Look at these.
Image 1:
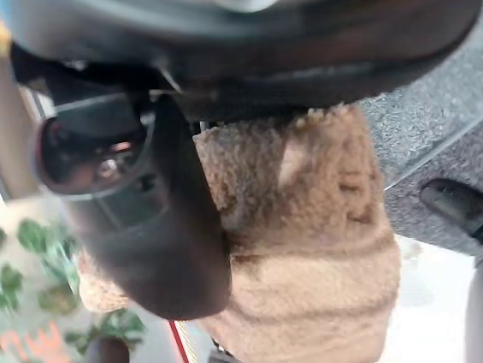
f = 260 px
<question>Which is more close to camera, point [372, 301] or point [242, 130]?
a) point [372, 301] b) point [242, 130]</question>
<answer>b</answer>
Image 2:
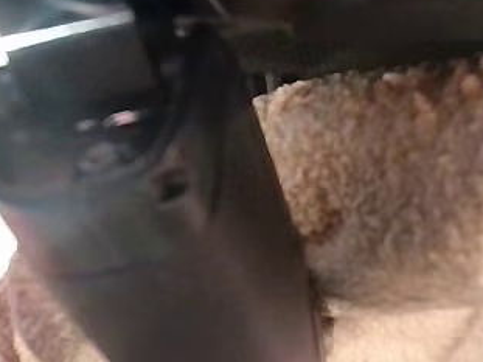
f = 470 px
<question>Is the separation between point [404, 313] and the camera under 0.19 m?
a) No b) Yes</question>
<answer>b</answer>
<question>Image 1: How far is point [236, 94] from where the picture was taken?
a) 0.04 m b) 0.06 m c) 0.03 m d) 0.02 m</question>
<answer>b</answer>
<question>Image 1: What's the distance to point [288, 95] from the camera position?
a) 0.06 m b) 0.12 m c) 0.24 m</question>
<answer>a</answer>
